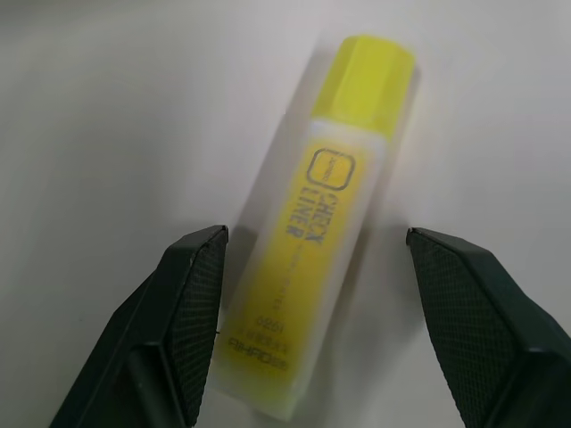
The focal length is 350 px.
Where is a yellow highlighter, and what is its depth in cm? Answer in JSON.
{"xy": [272, 333], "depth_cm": 8.2}
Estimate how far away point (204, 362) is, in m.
0.074
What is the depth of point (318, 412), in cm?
9.3
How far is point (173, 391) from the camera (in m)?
0.061
